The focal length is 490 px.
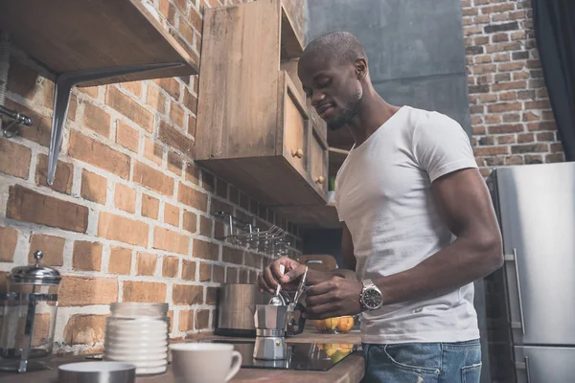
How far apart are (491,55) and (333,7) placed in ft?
4.10

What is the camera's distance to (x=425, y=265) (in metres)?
1.13

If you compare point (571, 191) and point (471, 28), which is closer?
point (571, 191)

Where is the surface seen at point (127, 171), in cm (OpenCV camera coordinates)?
(-43, -5, 133)

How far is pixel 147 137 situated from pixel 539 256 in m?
2.26

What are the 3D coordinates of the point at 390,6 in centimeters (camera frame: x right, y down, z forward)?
(79, -142, 379)

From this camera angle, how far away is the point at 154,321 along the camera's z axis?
0.90m

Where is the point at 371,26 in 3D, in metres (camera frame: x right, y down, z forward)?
(0.65, -1.27, 3.79)

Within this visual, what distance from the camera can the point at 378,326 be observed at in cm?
123

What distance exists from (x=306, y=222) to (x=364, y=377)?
1797 millimetres

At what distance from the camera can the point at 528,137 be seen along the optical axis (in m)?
3.39

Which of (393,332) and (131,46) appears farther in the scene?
(393,332)

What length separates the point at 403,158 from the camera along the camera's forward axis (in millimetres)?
1266

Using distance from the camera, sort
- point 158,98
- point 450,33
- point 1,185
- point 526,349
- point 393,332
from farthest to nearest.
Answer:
1. point 450,33
2. point 526,349
3. point 158,98
4. point 393,332
5. point 1,185

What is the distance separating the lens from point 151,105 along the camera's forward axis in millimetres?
1476

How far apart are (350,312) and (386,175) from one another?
0.37 metres

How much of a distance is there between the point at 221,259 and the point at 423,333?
1001mm

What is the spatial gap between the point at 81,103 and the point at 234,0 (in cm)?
134

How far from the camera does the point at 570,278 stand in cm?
265

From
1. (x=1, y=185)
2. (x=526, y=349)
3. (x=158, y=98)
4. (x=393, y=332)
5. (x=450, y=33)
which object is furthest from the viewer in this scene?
(x=450, y=33)

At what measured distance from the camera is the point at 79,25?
0.92 meters

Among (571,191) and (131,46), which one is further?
(571,191)

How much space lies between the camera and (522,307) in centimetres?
267
